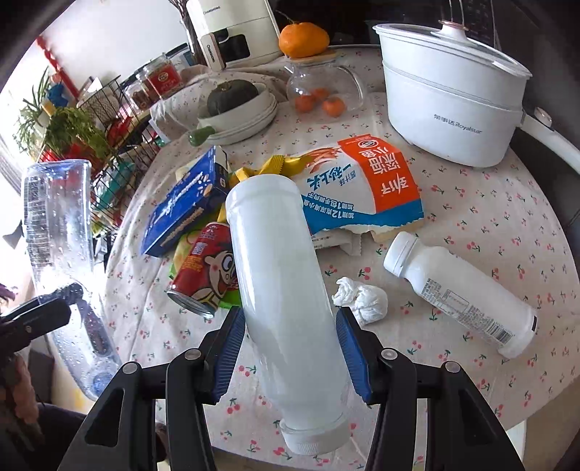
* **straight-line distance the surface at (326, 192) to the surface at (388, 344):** 6.0 in
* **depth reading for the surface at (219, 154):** 9.9 in
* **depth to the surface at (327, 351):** 4.0 in
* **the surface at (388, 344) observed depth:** 6.8 in
